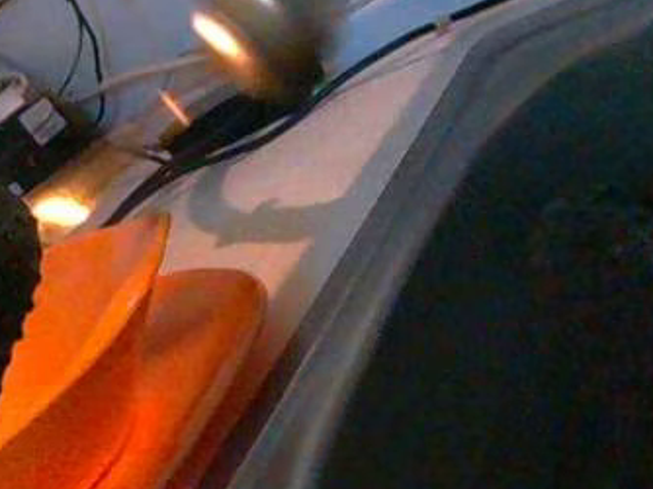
Question: From the camera, how far is the spot at pixel (583, 347)? [centimeters]
Answer: 9.5 cm

Question: From the camera, how far is the spot at pixel (114, 24)? [centimeters]
Answer: 63.9 cm

Question: From the camera, how far is the spot at pixel (335, 317)? [centimeters]
Answer: 30.0 cm

Question: From the camera, how far is the spot at pixel (247, 345)? [centimeters]
Answer: 27.6 cm

Question: From the camera, how far is the spot at pixel (372, 79)? [centimeters]
Answer: 51.3 cm

Question: From the camera, how far is the spot at pixel (399, 59)? [centimeters]
Answer: 50.9 cm

